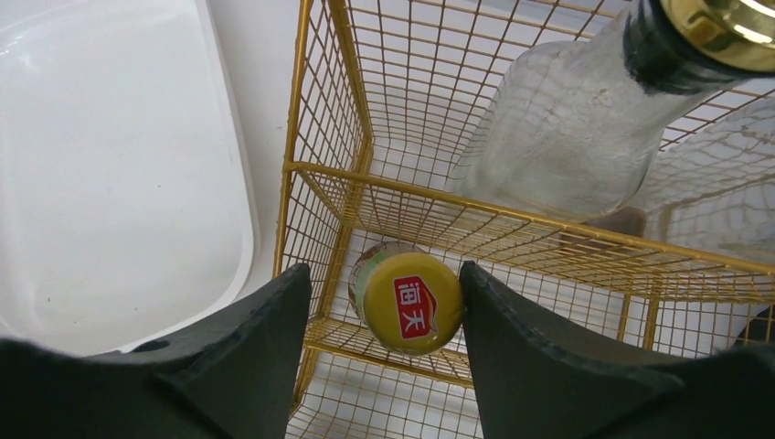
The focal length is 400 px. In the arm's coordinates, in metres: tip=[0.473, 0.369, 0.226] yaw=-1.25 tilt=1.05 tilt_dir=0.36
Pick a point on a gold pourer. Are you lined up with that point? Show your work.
Gold pourer: at (727, 26)
Where the gripper would land, going straight down: (384, 270)
Error right in the picture: about 0.064 m
Error up in the picture: about 0.037 m
Picture right, in the arm's axes = (cos(yaw), sin(yaw)) = (cos(-1.25), sin(-1.25)) = (0.315, -0.949)
Picture up, in the arm's axes = (-sin(yaw), cos(yaw)) = (0.949, 0.315)
Move = error right * picture right + error up * picture up = 0.064 * (0.315, -0.949) + 0.037 * (0.949, 0.315) = (0.055, -0.049) m
Goal = tip + move = (0.473, 0.369) + (0.055, -0.049) = (0.528, 0.320) m
Distance to move = sqrt(0.055^2 + (-0.049)^2) = 0.074 m
Lined up (within 0.02 m)? 0.074 >= 0.02, so no
